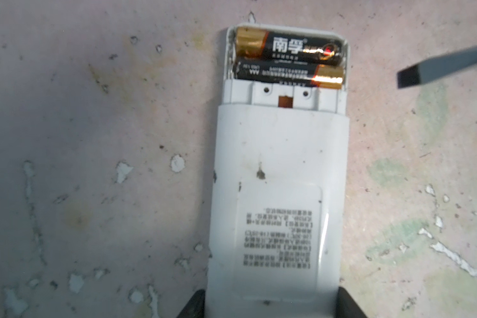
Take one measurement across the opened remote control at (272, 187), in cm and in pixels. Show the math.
True size ~ 5.2 cm
Edge pixels: (213, 184), (344, 192)
Size in the image = sqrt((344 - 213)**2 + (192 - 184)**2) = 131 px
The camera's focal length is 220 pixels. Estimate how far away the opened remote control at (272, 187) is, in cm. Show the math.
Distance = focal length * true size / size in the image = 220 * 5.2 / 131 = 8.7 cm
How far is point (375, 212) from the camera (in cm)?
10.6
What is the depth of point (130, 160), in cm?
9.5
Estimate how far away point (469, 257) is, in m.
0.112
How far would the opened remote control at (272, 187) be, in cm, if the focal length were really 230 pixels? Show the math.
Distance = focal length * true size / size in the image = 230 * 5.2 / 131 = 9.1 cm
